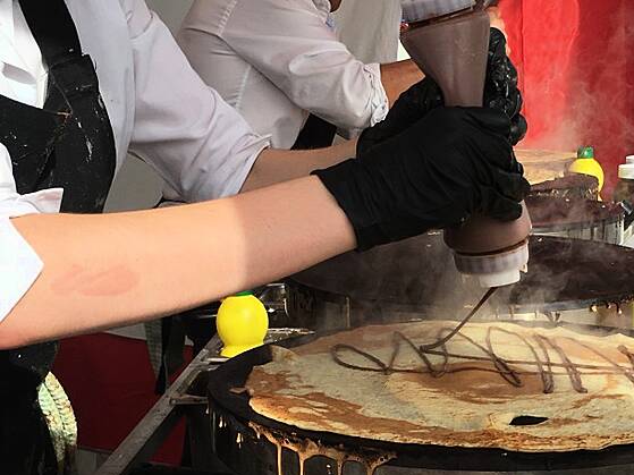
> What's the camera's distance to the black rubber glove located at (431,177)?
1175 mm
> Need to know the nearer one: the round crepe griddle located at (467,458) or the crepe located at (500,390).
the round crepe griddle
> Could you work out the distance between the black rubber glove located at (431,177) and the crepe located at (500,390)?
196 mm
